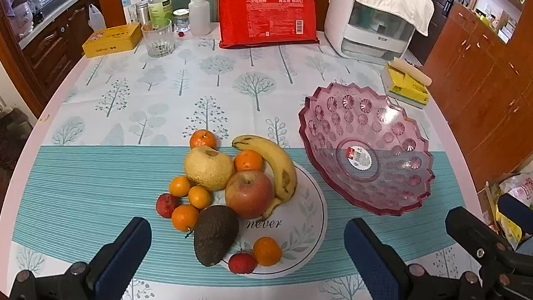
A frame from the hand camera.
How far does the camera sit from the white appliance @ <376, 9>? 450 mm.
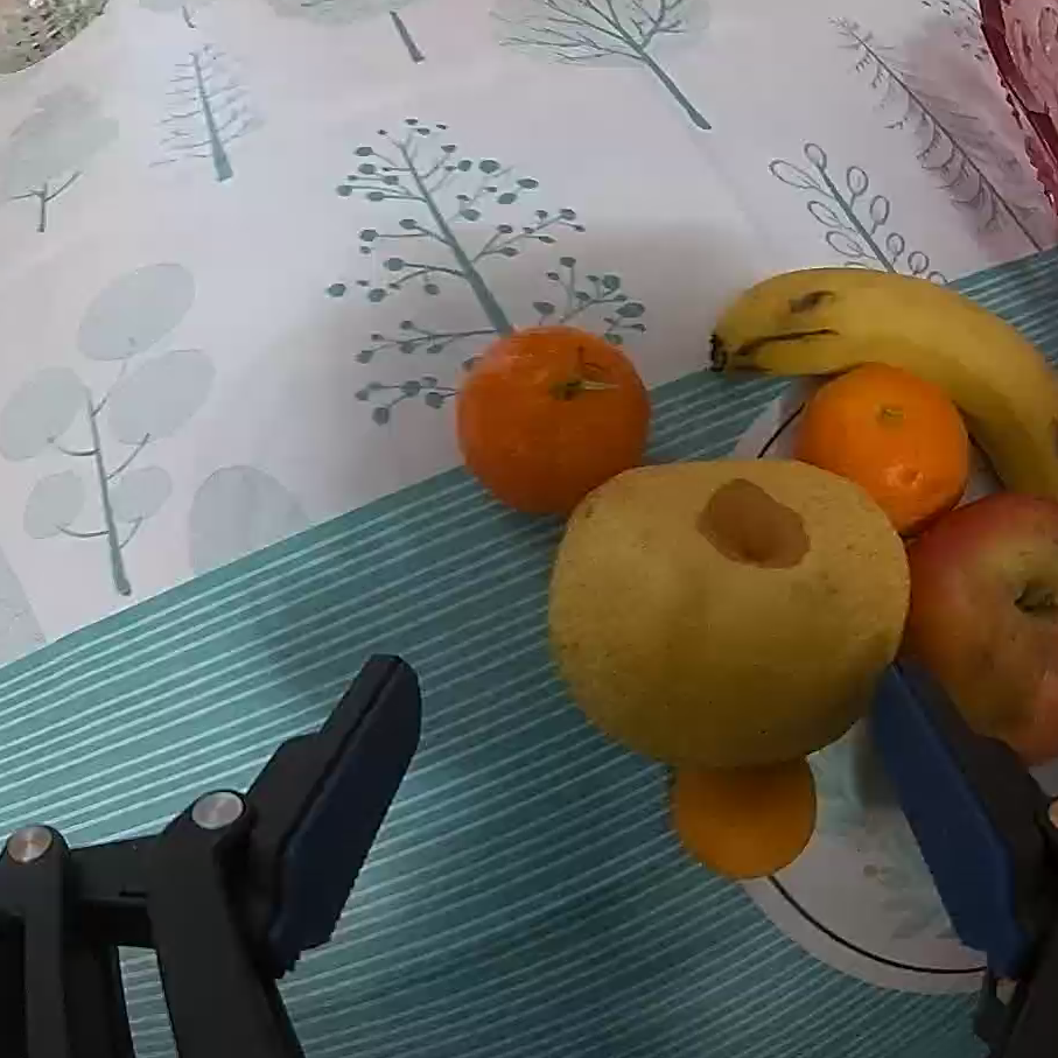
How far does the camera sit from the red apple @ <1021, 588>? 135 mm.
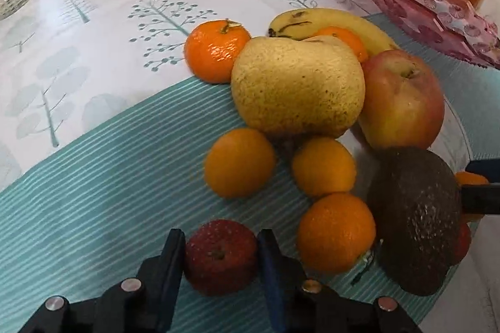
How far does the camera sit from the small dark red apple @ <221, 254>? 99 mm.
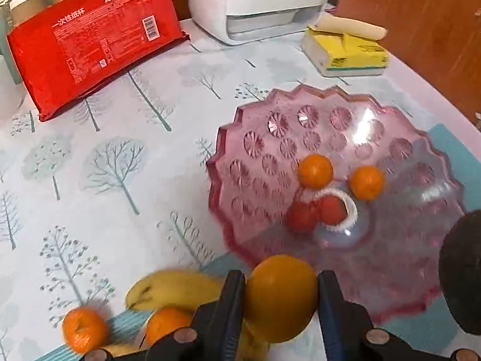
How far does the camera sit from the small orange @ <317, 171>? 320 mm.
